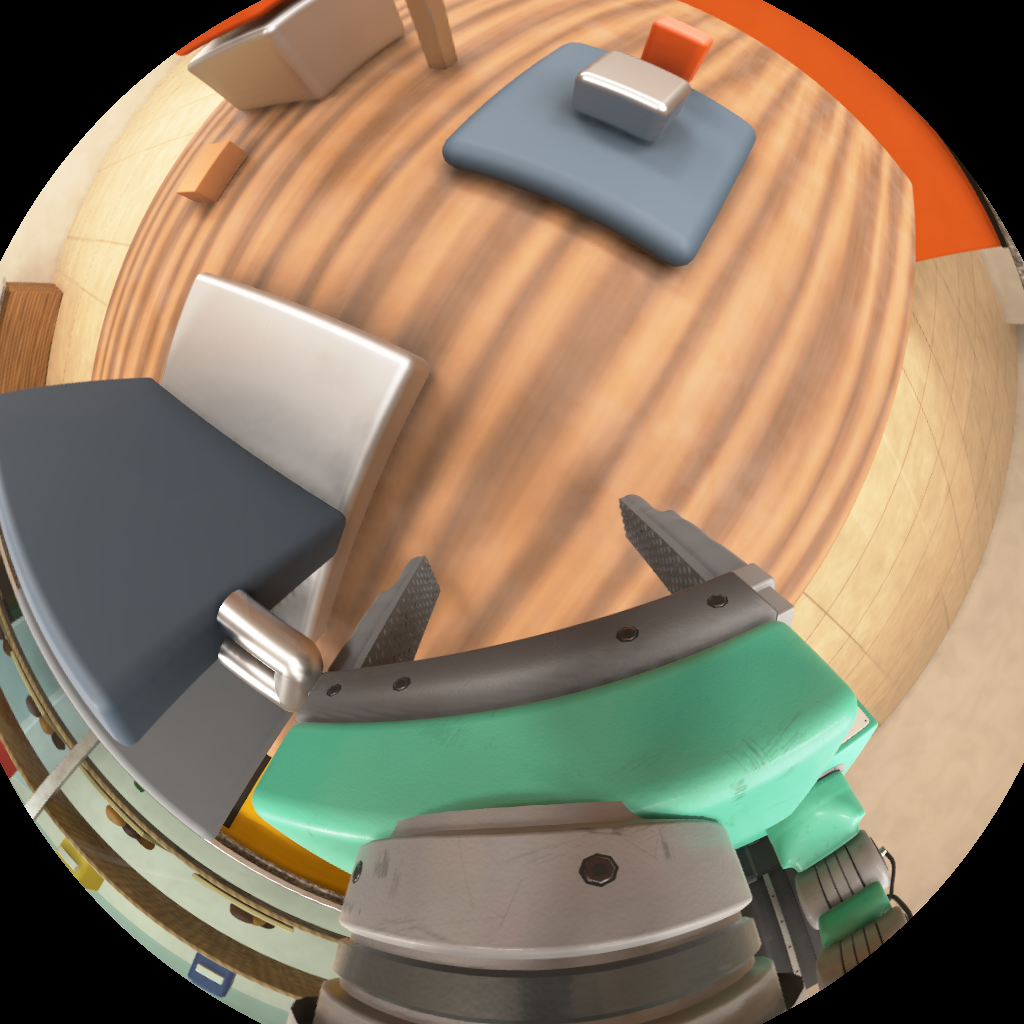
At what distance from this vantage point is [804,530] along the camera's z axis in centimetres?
21.2

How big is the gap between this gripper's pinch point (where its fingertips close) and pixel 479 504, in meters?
0.048

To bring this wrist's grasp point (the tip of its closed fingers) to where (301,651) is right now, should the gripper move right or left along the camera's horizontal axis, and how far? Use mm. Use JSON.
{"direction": "left", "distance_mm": 70}

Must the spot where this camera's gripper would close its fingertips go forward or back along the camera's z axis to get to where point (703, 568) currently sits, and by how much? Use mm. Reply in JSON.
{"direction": "back", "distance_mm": 93}

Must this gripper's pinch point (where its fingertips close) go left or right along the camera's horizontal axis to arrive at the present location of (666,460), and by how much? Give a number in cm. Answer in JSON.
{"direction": "right", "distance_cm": 9.1}

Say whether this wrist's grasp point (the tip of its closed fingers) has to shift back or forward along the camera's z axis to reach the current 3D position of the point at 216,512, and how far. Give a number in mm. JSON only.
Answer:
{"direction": "back", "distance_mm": 78}

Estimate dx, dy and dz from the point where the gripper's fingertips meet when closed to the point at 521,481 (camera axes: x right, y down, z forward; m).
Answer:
(-0.002, -0.038, 0.026)

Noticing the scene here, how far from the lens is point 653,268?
0.550ft

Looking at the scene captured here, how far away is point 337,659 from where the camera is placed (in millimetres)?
103

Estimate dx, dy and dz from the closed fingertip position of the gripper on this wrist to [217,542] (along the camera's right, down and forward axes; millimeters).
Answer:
(-119, -8, -89)

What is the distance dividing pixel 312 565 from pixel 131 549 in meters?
0.090

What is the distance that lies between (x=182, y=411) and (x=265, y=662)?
19.2cm

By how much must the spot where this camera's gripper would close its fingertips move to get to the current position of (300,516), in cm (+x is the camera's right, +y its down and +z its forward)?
(-10.9, -1.7, -4.1)

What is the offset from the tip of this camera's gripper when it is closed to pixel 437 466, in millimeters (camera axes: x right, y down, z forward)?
(-54, -48, 25)

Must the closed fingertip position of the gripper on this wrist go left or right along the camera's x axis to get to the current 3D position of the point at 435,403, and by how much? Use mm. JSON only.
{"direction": "left", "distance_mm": 54}

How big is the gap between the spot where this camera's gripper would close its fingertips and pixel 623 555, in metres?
0.078

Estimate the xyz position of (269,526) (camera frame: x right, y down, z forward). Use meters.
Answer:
(-0.105, 0.006, 0.123)

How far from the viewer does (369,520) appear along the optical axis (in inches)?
8.74

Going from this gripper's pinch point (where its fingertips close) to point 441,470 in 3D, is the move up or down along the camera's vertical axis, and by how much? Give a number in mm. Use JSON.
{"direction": "up", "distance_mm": 45}
